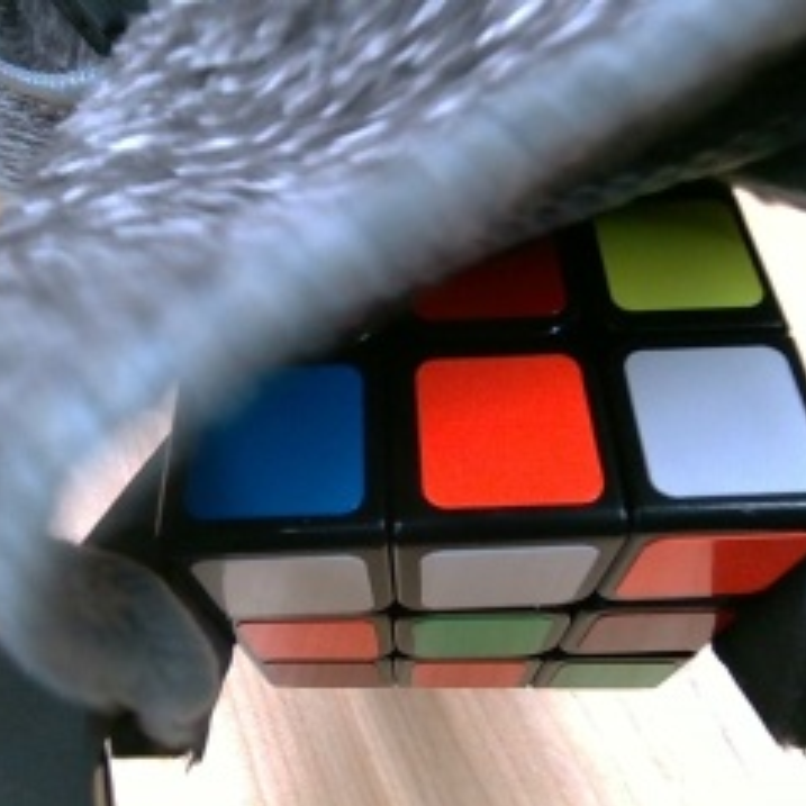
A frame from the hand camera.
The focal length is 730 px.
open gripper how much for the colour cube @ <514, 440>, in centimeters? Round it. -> ~6cm
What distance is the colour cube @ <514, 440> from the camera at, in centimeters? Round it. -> ~7cm
